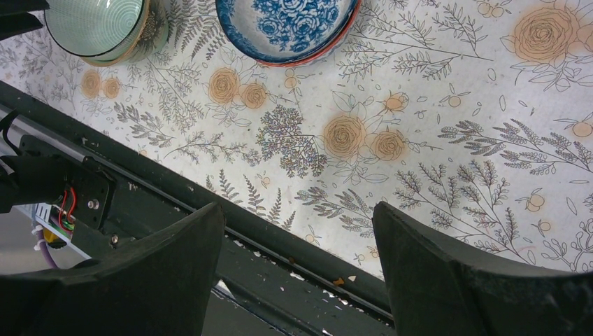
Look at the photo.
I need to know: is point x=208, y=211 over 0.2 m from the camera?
Nope.
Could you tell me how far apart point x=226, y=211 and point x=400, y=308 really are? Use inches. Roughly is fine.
10 in.
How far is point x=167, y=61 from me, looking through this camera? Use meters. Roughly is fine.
0.36 m.
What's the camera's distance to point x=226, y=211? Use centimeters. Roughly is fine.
34 cm.
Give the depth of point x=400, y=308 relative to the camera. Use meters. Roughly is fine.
0.11 m.
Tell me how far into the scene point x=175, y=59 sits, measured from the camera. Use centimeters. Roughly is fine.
36 cm.
